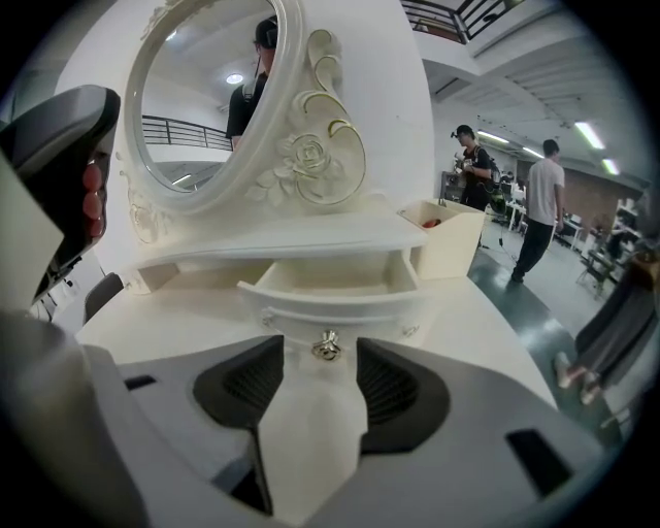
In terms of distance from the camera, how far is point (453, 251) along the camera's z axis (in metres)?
0.185

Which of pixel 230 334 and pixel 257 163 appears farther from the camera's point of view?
pixel 257 163

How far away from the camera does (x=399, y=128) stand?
202mm

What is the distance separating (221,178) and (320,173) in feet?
0.596

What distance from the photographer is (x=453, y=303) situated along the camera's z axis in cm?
16.9

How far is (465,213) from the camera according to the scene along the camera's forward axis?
15.6 cm

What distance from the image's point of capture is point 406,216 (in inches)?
10.74

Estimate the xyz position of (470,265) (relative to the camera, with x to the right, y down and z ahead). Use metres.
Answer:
(0.230, 0.004, 0.198)

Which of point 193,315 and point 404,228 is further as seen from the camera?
point 193,315

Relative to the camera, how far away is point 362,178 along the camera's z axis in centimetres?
22.5

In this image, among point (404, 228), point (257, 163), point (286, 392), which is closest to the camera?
point (286, 392)

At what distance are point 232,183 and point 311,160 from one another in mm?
149

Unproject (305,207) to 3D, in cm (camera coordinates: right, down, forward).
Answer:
(-3.8, -9.7, 26.3)

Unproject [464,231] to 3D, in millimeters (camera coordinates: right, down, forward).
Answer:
(186, -43, 169)

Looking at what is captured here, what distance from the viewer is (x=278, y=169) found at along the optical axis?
23.0cm

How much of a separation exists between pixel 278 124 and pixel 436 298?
0.340m

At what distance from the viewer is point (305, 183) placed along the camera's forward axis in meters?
0.237

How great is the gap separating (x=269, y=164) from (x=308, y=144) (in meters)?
0.074

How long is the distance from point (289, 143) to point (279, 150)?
18 millimetres

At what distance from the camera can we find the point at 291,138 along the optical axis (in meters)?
0.199

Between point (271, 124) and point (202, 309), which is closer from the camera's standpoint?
point (271, 124)

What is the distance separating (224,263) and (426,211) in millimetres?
423

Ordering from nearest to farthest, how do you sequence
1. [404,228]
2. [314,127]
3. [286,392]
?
[286,392] < [404,228] < [314,127]
